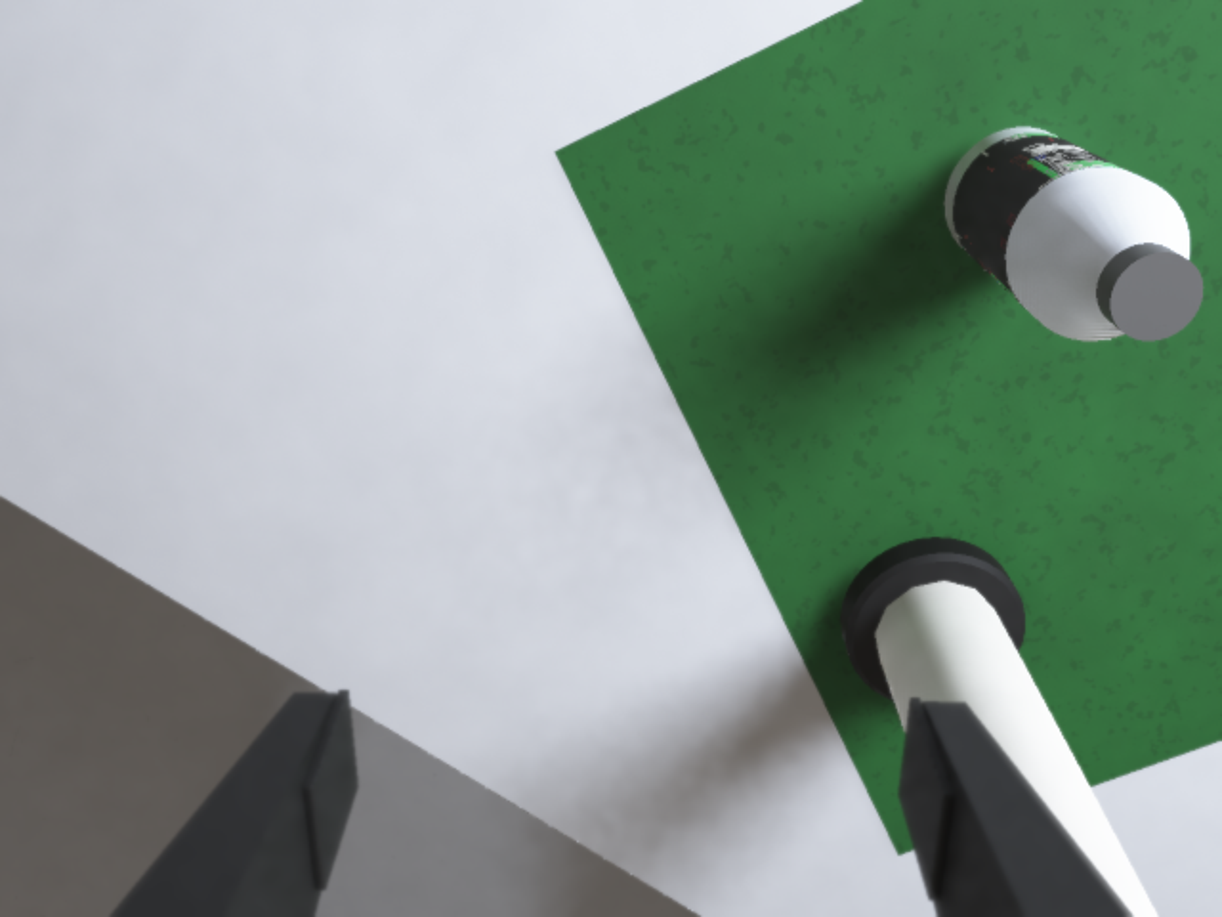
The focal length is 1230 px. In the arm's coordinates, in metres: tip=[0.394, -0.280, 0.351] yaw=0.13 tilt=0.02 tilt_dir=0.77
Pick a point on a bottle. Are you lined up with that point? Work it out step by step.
Bottle: pixel (1074, 237)
Spot straight below the gripper: (621, 149)
Error right in the image ≈ 0.156 m
Error up in the image ≈ -0.007 m
Image right, in the arm's axes = (cos(yaw), sin(yaw)) = (cos(0.13), sin(0.13)) = (0.992, 0.130)
Image up, in the arm's axes = (-sin(yaw), cos(yaw)) = (-0.130, 0.992)
Move = error right × image right + error up × image up = 0.156 × (0.992, 0.130) + (-0.007) × (-0.130, 0.992) = (0.156, 0.013) m
New position = tip + move = (0.394, -0.280) + (0.156, 0.013) = (0.550, -0.267) m
Distance to move = √(0.156² + 0.013²) = 0.157 m
Lined up (within 0.02 m)? 0.157 ≥ 0.02, so no
